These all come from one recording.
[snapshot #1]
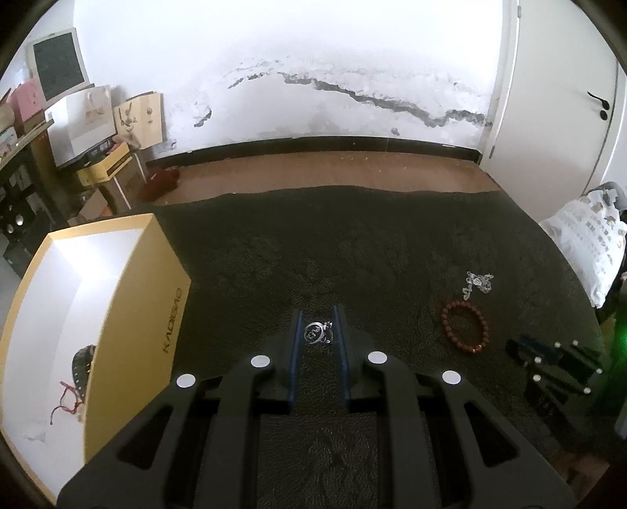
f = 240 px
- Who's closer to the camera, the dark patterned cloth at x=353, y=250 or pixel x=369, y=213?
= dark patterned cloth at x=353, y=250
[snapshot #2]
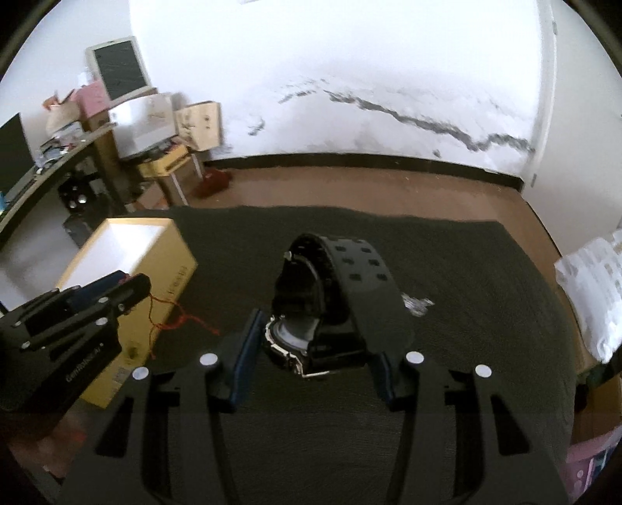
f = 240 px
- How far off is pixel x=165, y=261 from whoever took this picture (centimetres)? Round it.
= 32
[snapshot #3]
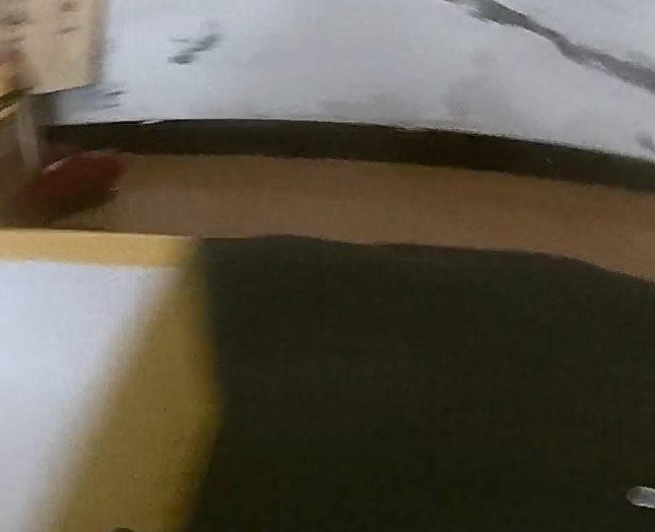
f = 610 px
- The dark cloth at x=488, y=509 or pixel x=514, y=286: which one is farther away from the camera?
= pixel x=514, y=286
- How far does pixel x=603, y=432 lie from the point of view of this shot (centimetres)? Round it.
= 30
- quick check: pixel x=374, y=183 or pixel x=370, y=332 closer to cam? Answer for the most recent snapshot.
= pixel x=370, y=332
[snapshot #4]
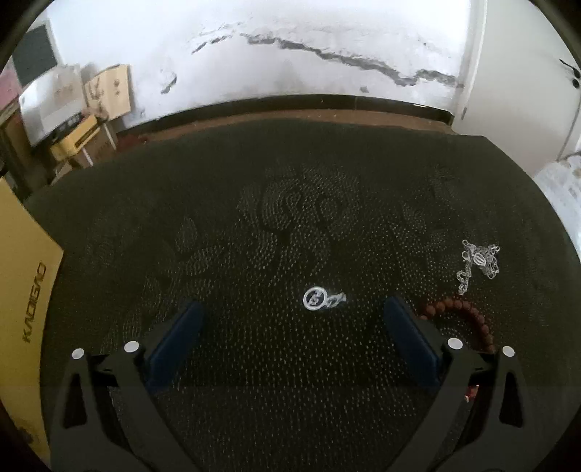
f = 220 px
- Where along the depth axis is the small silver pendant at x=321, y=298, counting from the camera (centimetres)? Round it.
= 12
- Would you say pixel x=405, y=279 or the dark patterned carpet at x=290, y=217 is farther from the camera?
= dark patterned carpet at x=290, y=217
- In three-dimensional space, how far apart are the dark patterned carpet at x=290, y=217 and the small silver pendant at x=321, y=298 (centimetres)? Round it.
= 6
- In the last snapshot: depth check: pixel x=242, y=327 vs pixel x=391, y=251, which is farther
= pixel x=391, y=251
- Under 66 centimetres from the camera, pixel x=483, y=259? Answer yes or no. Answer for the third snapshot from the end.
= Yes
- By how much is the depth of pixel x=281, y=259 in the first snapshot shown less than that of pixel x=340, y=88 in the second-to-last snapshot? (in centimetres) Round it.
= 122
